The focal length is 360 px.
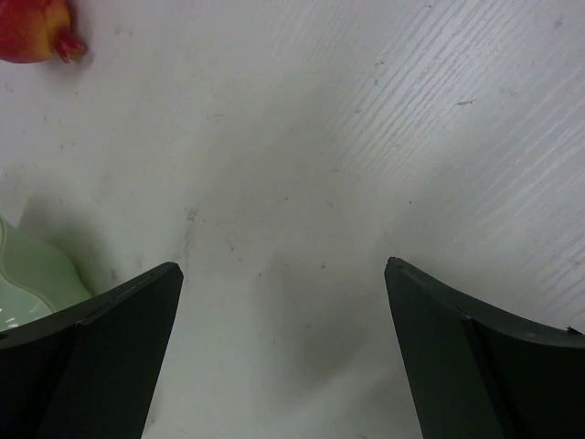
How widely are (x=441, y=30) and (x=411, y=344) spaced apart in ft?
0.406

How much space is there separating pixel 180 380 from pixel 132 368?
165 mm

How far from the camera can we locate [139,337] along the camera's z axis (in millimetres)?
110

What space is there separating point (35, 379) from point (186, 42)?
0.194 meters

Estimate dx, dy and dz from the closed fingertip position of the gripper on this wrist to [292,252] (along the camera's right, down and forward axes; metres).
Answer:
(0.004, -0.003, 0.045)

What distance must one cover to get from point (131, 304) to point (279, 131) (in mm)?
116

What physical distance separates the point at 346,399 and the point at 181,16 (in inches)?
9.19

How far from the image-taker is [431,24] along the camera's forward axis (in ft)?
0.482

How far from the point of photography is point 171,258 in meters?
0.238

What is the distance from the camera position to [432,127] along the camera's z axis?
0.152m

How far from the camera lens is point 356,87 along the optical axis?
6.49 inches

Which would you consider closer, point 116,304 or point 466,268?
point 116,304

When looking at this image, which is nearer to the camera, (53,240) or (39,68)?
(39,68)

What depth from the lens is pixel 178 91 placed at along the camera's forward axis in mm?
214

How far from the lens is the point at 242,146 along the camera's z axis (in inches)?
7.83

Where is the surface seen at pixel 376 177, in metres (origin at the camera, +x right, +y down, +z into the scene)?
(0.038, -0.021, 0.167)

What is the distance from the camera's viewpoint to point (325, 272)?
0.612 feet

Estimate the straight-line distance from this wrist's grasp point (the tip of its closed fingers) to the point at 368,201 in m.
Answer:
0.054

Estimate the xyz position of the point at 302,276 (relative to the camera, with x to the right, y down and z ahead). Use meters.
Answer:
(0.004, 0.029, 0.193)

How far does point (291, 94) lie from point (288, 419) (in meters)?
0.184

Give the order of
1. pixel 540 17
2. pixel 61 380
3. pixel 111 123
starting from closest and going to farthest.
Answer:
pixel 61 380
pixel 540 17
pixel 111 123

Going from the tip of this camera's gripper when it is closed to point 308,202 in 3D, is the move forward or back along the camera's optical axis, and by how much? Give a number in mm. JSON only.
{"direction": "forward", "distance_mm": 36}

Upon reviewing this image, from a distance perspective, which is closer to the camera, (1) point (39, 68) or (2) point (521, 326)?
(2) point (521, 326)

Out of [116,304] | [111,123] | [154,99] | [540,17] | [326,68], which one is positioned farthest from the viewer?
[111,123]

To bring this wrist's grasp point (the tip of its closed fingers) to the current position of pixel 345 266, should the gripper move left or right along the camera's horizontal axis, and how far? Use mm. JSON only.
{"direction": "right", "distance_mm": 31}

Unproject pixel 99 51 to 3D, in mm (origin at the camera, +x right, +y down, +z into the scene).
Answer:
(-132, -116, 241)

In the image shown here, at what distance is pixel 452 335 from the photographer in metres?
0.085
